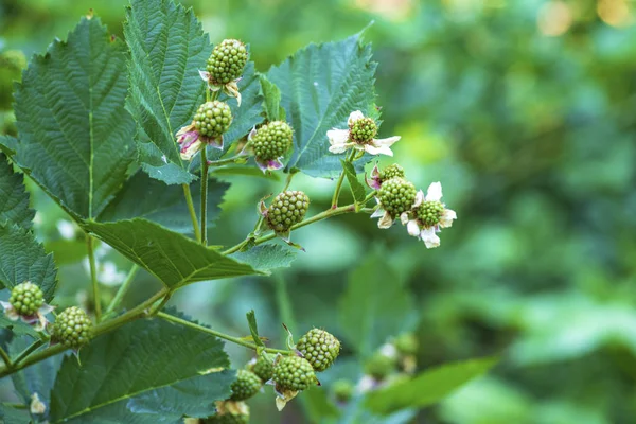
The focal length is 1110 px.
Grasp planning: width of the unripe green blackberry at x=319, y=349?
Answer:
12 mm
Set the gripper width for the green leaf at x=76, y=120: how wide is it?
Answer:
38 mm
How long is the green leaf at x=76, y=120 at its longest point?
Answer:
64 mm
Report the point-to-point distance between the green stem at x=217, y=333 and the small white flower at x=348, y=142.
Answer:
72 mm
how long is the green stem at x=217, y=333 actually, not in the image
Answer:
42 mm
